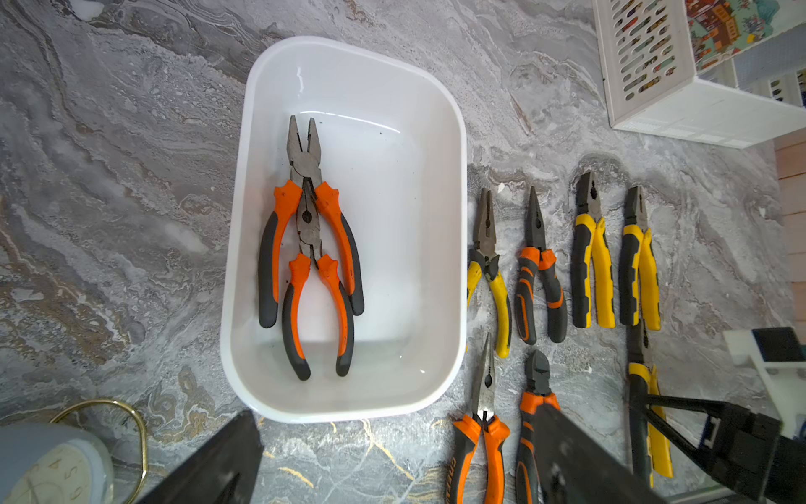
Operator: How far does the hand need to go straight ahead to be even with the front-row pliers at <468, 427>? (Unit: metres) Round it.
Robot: about 0.10 m
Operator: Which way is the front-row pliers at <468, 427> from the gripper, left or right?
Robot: right
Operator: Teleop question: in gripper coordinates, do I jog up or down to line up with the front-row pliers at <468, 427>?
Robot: down
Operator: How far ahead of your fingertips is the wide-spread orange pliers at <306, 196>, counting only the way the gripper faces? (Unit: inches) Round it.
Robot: about 7 in
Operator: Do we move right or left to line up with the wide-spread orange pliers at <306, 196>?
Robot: left
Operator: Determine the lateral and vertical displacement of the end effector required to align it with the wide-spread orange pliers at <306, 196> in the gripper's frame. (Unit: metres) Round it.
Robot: left 0.08 m, then up 0.02 m
